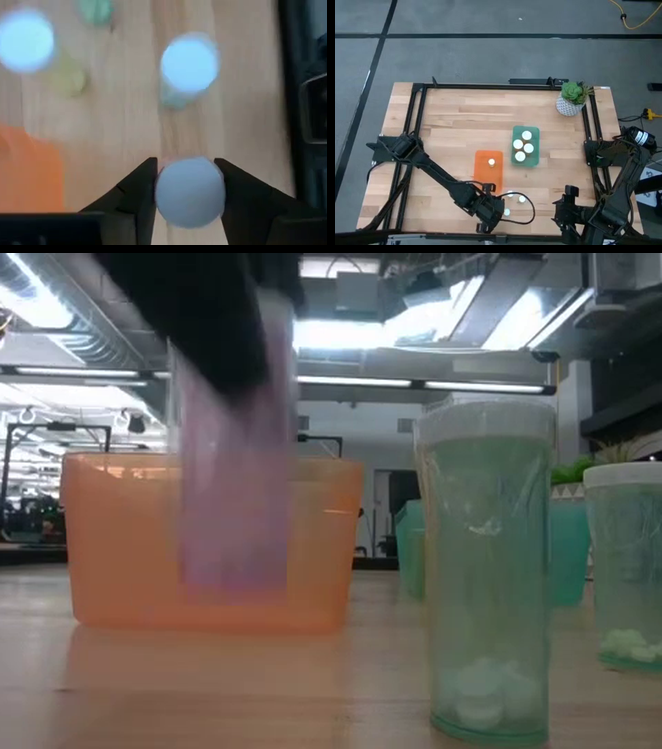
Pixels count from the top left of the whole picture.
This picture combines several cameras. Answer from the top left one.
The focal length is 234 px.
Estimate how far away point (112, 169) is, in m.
0.165
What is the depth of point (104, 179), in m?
0.164
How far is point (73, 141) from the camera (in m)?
0.164
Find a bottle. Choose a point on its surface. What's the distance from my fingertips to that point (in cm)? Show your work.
Where the fingertips would meet: pixel (186, 172), depth: about 11.0 cm
Bottle: pixel (191, 192), depth: about 8.5 cm
Ahead = object depth - fingertip depth = 8.5 - 11.0 = -2.5 cm
Right of the fingertips: about 0.0 cm
Down from the fingertips: about 0.3 cm
Total distance = sqrt(ahead^2 + right^2 + down^2) = sqrt((-2.5)^2 + 0.0^2 + 0.3^2) = 2.5 cm
